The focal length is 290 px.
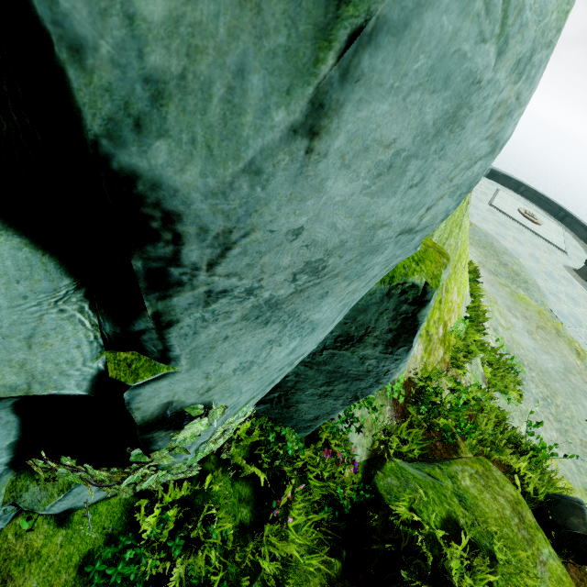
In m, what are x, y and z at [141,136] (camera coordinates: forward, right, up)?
(0.72, -0.37, 0.39)

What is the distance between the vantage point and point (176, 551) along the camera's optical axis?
2758 mm

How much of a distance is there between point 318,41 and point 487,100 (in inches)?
28.7

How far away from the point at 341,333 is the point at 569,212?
101ft

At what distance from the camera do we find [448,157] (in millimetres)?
1178

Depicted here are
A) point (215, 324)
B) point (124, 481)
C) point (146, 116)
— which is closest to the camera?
point (146, 116)

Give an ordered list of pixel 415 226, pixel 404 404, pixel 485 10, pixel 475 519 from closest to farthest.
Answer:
pixel 485 10 → pixel 415 226 → pixel 475 519 → pixel 404 404

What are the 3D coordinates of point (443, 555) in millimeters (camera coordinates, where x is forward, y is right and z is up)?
(3100, 1584, -2765)

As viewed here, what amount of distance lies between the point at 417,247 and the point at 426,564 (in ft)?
12.2

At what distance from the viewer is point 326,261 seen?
1344mm

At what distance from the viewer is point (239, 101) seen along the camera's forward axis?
732mm

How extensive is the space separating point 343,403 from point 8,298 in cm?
319

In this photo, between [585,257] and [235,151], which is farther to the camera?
[585,257]

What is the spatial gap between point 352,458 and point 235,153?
449 centimetres

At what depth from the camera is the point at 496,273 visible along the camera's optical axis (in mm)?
12047

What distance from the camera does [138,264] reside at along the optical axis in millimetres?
1021

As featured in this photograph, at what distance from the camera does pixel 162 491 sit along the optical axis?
9.96 feet

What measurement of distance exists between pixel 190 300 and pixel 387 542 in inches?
168

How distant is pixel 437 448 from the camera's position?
194 inches

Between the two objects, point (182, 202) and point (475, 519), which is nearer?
point (182, 202)

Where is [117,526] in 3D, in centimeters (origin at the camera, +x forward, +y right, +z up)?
(277, -166, -219)

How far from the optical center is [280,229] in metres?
1.04

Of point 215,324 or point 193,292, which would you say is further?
point 215,324
